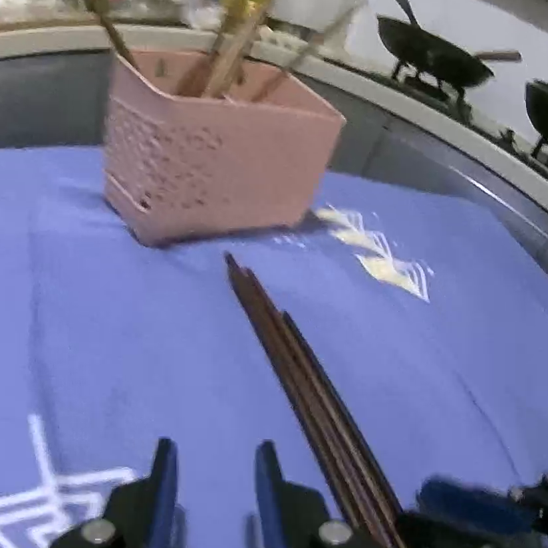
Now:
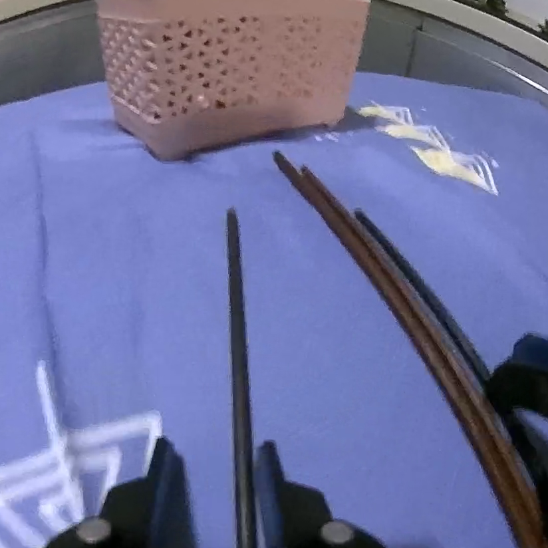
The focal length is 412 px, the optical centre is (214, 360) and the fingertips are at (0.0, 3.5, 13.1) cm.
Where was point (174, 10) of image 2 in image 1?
[180, 116]
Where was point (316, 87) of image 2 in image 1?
[284, 196]
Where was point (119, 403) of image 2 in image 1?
[101, 457]
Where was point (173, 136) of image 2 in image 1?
[157, 225]
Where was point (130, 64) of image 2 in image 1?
[131, 154]
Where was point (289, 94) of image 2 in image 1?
[260, 200]
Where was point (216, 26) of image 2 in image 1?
[211, 135]
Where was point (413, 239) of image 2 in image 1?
[345, 344]
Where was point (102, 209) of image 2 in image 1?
[88, 286]
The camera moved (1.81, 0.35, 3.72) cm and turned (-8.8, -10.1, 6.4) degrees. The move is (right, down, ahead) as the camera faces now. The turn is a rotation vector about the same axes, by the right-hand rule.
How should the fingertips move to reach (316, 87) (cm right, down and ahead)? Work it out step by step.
Same point in image 1: (284, 196)
Lens distortion: too large to triangulate
Depth ≈ 22.5 cm
Right of the camera ≈ 6.8 cm
Down from the camera ≈ -18.3 cm
From the fingertips = (right, down, depth) - fingertips = (6.8, -18.3, 22.5) - (0.0, 3.5, 13.1) = (6.8, -21.8, 9.4) cm
If I closed now, would that point be between the fingertips? no
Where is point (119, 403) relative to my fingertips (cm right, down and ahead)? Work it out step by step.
Same point in image 1: (101, 457)
Lens distortion: small
Corrected for the turn = (101, 457) rotated by (8.8, 10.1, -6.4) degrees = (185, 397)
Disparity in x = 185 - 119 = 66 px
Pixels from centre = 185 - 214 = -29 px
Depth = (focal length · move right - pixels from centre · move ahead) / disparity = (412 · 1.81 - (-29) · 3.72) / 66 = (745.72 - (-107.88)) / 66 = 853.6 / 66 = 12.9 cm
Right of the camera = (x - centre x) · depth / focal length = (119 - 214) · 12.9 / 412 = -3.0 cm
Down from the camera = (y - centre y) · depth / focal length = (403 - 360) · 12.9 / 412 = 1.3 cm
From the fingertips = (right, down, depth) - fingertips = (-3.0, 1.3, 12.9) - (0.0, 3.5, 13.1) = (-3.0, -2.2, -0.2) cm
If I closed now, would that point be between the fingertips? no
